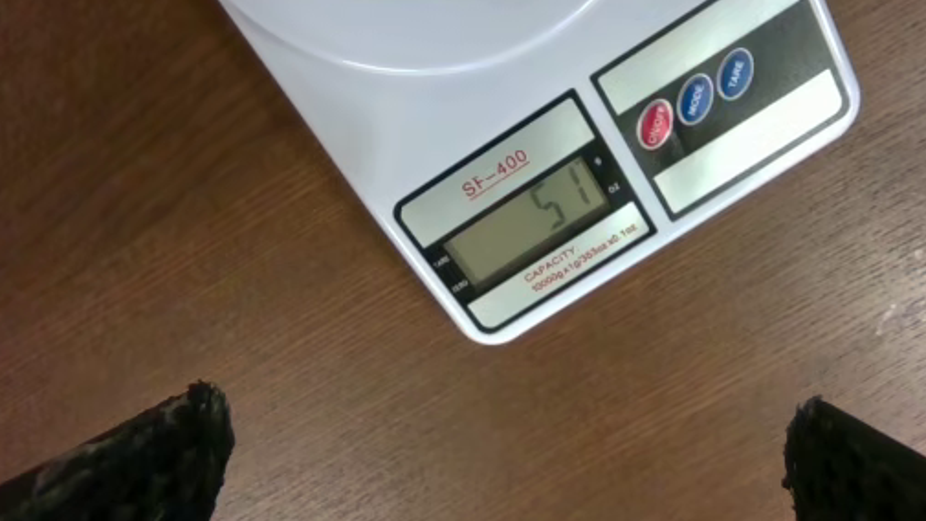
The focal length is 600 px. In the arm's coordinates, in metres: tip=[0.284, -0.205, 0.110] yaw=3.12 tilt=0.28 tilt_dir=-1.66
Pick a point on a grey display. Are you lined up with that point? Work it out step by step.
Grey display: at (547, 230)
Going straight down, the gripper lands at: (510, 265)
Error right in the image ≈ 0.012 m
Error up in the image ≈ 0.011 m
Image right, in the arm's axes = (cos(yaw), sin(yaw)) = (cos(3.12), sin(3.12)) = (-1.000, 0.022)
Image up, in the arm's axes = (-sin(yaw), cos(yaw)) = (-0.022, -1.000)
Move = error right · image right + error up · image up = 0.012 · (-1.000, 0.022) + 0.011 · (-0.022, -1.000) = (-0.012, -0.011) m
Goal = tip + move = (0.284, -0.205) + (-0.012, -0.011) = (0.272, -0.216) m
Length of the move = √((-0.012)² + (-0.011)²) = 0.016 m
Lined up (within 0.02 m)? 0.016 < 0.02, so yes
